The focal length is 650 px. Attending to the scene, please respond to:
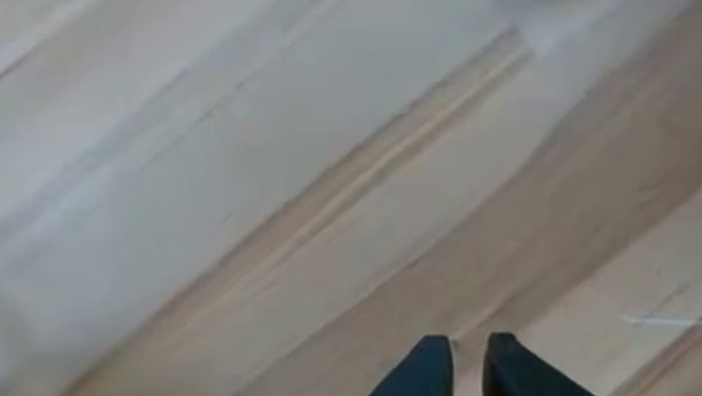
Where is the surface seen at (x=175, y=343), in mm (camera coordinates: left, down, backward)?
(43, 36, -163)

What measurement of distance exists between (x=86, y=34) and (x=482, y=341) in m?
0.122

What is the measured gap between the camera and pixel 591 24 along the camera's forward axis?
16.6 centimetres

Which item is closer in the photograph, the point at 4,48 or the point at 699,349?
the point at 4,48

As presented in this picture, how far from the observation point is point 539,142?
0.167 m

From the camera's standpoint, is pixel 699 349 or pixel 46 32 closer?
pixel 46 32

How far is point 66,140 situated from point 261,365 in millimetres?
71

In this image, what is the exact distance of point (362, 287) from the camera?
166mm

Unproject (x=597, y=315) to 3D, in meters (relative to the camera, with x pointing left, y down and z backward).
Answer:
(-0.069, 0.033, -0.172)

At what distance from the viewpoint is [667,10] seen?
0.167 metres

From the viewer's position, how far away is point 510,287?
0.169 m

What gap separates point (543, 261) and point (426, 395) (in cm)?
10.1

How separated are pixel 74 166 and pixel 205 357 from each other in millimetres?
55

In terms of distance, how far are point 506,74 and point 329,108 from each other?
4.6 cm

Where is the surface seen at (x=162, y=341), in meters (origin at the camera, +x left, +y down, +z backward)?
(0.047, 0.036, -0.162)

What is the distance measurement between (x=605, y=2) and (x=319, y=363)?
0.392 ft

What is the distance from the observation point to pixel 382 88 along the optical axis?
0.534 ft

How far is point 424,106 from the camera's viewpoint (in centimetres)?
16.4

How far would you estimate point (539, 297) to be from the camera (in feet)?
0.559

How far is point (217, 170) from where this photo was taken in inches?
6.33
